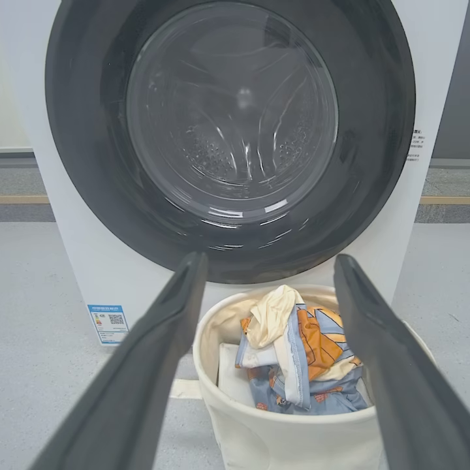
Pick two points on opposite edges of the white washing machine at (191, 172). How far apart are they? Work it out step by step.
True span ≈ 63.4 cm
Edges: (41, 172), (425, 172)
Span in pixels = 425 - 41 = 384 px
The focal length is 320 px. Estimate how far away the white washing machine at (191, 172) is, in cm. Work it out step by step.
Distance = focal length × true span / span in pixels = 320 × 63.4 / 384 = 52.8 cm
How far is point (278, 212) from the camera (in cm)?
57.1
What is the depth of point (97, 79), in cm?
43.7
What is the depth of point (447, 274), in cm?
108.7
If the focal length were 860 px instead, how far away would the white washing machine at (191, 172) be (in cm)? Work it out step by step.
Distance = focal length × true span / span in pixels = 860 × 63.4 / 384 = 142.0 cm
